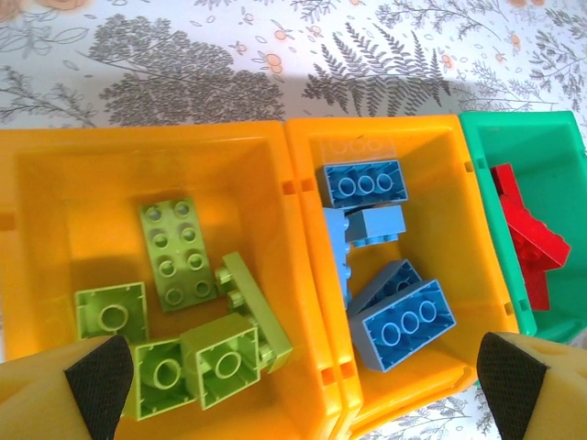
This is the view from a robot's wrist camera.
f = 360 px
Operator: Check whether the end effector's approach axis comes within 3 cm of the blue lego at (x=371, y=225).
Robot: no
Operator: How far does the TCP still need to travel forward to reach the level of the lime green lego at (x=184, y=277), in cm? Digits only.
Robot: 10.2
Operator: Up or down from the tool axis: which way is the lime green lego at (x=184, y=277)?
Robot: down
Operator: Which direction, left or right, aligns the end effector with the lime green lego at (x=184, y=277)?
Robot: left
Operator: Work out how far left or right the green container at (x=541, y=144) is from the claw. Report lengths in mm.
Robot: 194 to the right
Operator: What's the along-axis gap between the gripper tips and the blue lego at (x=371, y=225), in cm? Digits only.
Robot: 14.3
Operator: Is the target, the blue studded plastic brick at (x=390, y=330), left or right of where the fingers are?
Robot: right
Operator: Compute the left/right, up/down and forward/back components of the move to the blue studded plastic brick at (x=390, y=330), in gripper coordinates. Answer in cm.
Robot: 5.4 to the right, 8.0 down and 9.4 forward
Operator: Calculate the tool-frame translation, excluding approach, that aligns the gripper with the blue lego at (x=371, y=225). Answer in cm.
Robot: 4.8 to the right and 3.4 down
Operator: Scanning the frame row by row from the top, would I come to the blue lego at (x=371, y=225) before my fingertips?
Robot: yes
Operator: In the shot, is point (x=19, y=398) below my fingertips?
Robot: yes
